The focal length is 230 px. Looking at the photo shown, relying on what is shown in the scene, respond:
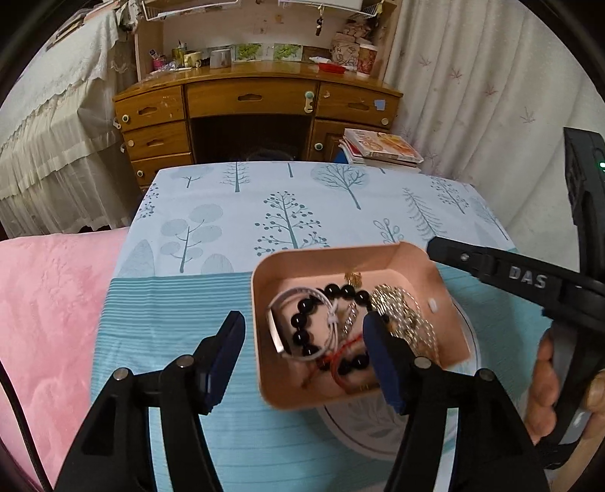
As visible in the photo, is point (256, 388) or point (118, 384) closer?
point (118, 384)

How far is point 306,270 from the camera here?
22.4 centimetres

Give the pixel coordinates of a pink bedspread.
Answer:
(48,303)

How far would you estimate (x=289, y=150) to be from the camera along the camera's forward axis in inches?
46.00

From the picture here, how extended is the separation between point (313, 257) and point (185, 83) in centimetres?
85.3

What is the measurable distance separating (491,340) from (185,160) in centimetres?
112.3

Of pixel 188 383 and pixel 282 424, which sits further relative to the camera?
pixel 282 424

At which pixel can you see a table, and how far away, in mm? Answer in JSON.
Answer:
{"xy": [210, 303], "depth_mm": 208}

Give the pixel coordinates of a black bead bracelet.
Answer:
(302, 322)

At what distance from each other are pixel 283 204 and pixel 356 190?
0.390 ft

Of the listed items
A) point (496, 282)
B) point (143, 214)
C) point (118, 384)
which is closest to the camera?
point (118, 384)

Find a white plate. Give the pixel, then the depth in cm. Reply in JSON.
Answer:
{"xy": [355, 429], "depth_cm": 14.8}

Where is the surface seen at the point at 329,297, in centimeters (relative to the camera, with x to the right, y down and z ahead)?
(2.5, 4.9, 21.6)

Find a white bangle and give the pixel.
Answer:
[277,330]

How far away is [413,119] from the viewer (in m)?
0.768

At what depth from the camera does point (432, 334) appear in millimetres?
197

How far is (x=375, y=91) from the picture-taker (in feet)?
2.399

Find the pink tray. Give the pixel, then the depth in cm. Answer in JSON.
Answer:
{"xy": [297, 387], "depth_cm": 16.6}

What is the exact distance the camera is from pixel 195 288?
8.50 inches

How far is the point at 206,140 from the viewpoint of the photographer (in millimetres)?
954

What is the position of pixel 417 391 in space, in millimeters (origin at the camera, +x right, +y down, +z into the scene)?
(39, 48, 60)

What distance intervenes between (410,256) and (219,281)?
19.8 centimetres

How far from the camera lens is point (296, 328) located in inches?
7.64
